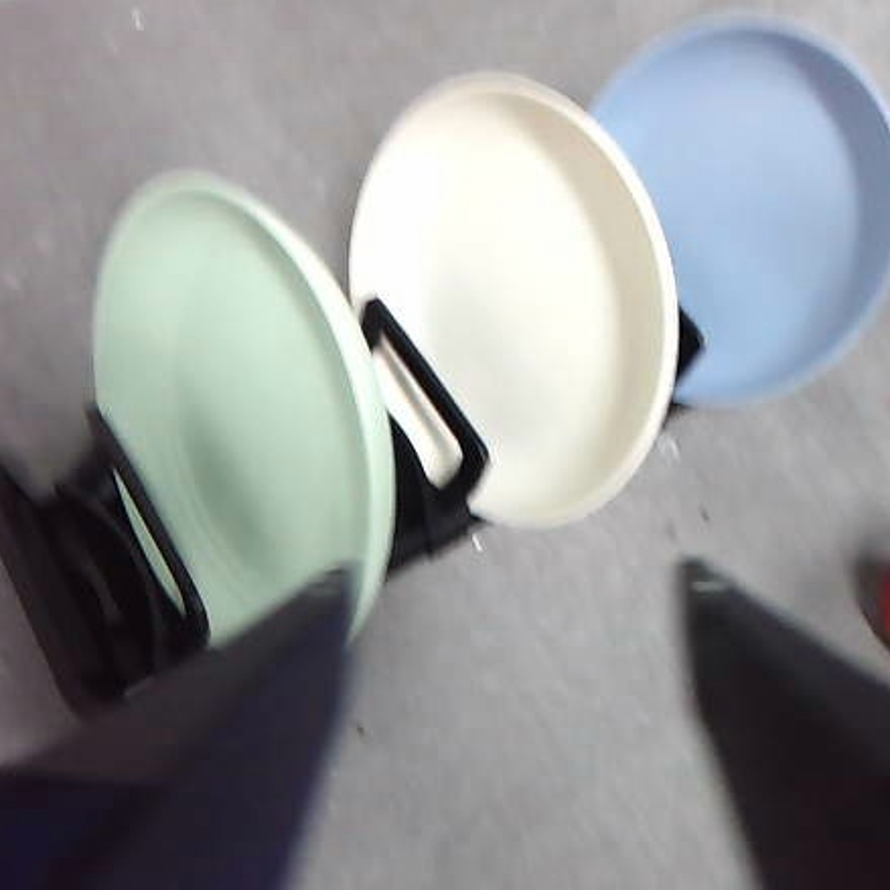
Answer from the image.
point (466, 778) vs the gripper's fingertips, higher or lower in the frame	lower
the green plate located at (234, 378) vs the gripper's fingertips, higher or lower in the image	higher
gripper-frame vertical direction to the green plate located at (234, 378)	down
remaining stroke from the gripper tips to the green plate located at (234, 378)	0.261 m
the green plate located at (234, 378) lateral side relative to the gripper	left
